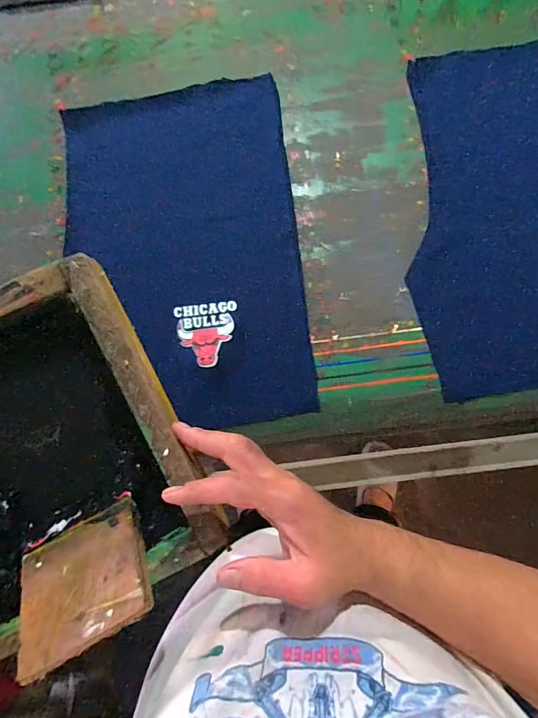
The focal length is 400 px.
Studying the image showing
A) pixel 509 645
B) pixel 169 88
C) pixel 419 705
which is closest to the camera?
pixel 419 705

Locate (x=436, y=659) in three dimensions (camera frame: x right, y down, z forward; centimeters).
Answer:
(13.0, 23.2, 30.6)

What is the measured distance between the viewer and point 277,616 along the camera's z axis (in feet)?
1.01

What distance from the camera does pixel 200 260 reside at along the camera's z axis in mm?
540

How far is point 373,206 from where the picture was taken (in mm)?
537

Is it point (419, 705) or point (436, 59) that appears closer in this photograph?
point (419, 705)

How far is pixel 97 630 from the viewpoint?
0.917ft

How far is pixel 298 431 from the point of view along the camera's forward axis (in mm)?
505

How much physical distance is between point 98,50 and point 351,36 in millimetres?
381

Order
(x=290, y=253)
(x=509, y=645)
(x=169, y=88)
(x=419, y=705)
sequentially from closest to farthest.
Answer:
(x=419, y=705)
(x=509, y=645)
(x=290, y=253)
(x=169, y=88)

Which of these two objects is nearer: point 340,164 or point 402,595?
point 402,595

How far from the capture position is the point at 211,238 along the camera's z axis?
543 millimetres

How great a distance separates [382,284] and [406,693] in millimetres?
417

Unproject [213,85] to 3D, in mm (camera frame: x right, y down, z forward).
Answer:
(-79, -390, 566)

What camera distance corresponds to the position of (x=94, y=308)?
1.056 feet

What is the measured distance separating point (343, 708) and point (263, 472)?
0.520 feet

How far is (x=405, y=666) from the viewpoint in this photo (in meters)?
0.28

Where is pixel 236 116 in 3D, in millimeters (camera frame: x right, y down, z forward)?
(-46, -341, 558)

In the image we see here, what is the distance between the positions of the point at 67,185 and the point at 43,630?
533 mm

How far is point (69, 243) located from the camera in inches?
21.56

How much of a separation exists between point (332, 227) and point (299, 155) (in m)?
0.12

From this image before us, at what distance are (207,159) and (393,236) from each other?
279mm

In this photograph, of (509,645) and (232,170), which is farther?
(232,170)
